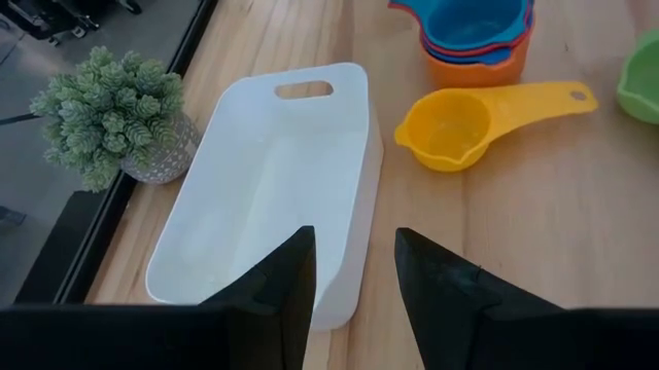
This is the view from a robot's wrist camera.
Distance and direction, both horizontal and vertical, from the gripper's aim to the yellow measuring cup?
In the plane normal to the approach direction, the tool must move to align with the yellow measuring cup by 92 mm right and 18 mm up.
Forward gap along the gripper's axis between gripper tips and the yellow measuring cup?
Along where the gripper points, the separation between its tips and the yellow measuring cup is 172 mm.
